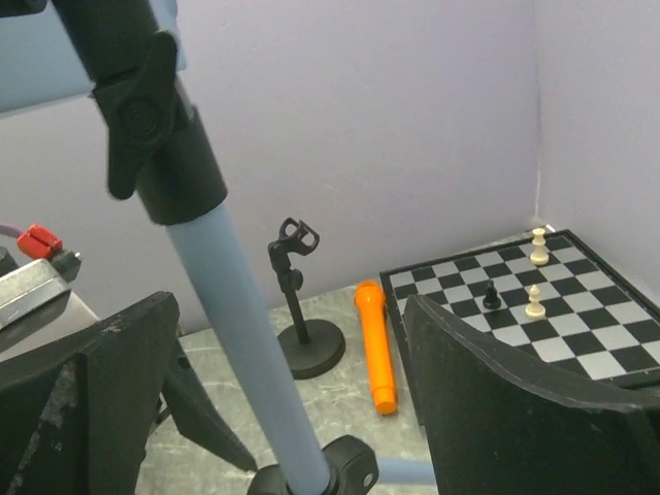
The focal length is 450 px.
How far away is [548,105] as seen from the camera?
0.73 m

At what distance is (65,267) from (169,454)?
16.69 inches

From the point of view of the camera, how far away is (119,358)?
0.332 feet

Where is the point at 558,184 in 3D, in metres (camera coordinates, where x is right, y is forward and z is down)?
(0.381, 0.764, -0.106)

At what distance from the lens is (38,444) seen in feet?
0.23

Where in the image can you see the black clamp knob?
(161, 133)

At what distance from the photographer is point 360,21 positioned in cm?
64.9

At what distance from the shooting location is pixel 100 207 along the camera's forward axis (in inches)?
27.55

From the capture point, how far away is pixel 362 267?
0.84 m

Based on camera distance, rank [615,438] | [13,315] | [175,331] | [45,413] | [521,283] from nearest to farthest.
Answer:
[615,438] → [45,413] → [175,331] → [13,315] → [521,283]

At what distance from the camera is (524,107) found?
758mm

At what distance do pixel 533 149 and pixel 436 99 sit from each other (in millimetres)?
209

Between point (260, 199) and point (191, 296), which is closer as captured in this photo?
point (260, 199)

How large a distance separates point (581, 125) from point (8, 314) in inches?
28.53

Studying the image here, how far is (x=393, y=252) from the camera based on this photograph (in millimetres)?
838

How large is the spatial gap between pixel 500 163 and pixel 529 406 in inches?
31.33

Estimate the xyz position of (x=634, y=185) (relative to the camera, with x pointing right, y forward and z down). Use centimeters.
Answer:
(39.2, 59.3, -8.1)

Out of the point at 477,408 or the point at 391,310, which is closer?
the point at 477,408
